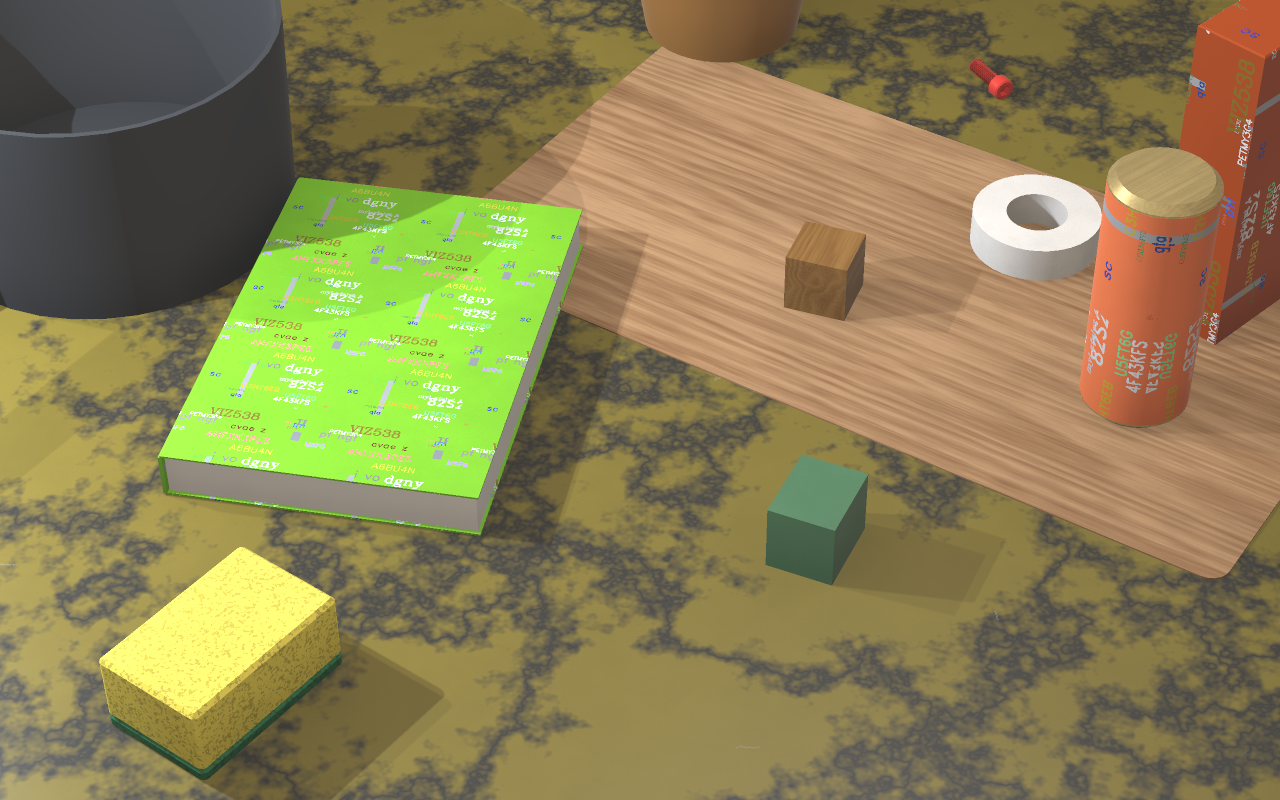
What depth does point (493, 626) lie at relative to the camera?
118.7 centimetres

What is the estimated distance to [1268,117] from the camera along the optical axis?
1251mm

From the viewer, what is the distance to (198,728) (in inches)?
43.22

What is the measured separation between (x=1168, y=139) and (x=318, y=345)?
49.6 cm

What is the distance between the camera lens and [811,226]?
135.6 cm

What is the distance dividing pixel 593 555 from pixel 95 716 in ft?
0.774

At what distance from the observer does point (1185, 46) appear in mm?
1541

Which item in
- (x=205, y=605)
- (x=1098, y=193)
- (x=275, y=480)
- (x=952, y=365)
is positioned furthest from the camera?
(x=1098, y=193)

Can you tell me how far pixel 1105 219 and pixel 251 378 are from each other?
413 millimetres

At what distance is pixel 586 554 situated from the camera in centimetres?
122.2

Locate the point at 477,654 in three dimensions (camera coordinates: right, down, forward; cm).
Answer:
(-7.2, 11.3, 117.4)

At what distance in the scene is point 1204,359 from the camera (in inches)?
52.12

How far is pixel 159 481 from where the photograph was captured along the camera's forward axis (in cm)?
126.2

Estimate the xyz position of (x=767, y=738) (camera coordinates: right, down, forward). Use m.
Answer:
(0.055, 0.145, 1.135)

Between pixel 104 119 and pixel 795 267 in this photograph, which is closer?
pixel 795 267

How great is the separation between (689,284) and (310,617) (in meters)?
0.327

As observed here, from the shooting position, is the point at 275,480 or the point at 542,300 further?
the point at 542,300
